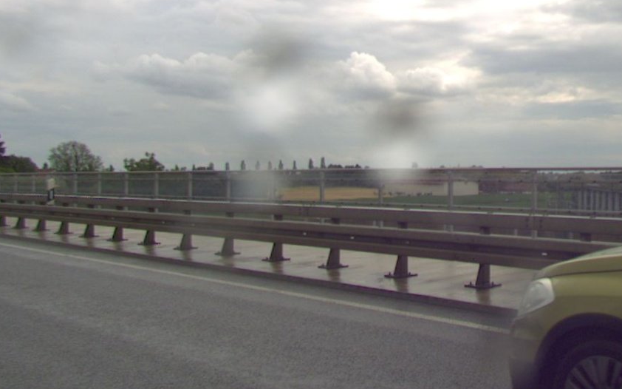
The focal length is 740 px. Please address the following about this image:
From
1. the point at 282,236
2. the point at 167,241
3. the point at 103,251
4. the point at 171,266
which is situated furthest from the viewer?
the point at 167,241

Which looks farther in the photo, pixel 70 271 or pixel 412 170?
pixel 412 170

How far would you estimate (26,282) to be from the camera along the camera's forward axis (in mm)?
10932

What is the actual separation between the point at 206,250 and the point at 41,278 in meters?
2.77

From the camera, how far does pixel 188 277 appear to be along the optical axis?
1050 cm

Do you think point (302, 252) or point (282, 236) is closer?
point (282, 236)

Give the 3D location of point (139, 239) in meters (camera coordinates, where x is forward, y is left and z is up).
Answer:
(15.96, 3.36, -0.86)

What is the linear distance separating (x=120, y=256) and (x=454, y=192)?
5.71 metres

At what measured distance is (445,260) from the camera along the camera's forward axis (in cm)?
821

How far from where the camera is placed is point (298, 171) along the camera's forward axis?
16.1m

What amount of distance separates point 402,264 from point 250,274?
2041 mm

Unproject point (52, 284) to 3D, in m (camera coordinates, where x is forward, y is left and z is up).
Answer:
(10.57, 3.29, -1.12)

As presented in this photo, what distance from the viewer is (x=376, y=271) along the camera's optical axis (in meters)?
9.70

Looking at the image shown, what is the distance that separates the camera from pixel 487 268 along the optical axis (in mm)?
8011

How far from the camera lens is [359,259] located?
1104cm

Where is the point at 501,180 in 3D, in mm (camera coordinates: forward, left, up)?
(11783, -3113, 215)

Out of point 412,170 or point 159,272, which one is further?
point 412,170

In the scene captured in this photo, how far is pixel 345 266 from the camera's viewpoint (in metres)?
10.2

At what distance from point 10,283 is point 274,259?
3397mm

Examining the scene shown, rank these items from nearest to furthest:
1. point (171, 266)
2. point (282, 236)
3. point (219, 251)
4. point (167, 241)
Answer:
1. point (282, 236)
2. point (171, 266)
3. point (219, 251)
4. point (167, 241)

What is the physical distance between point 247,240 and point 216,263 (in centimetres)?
57

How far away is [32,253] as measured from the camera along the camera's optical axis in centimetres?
1484

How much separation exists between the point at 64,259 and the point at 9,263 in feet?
2.76
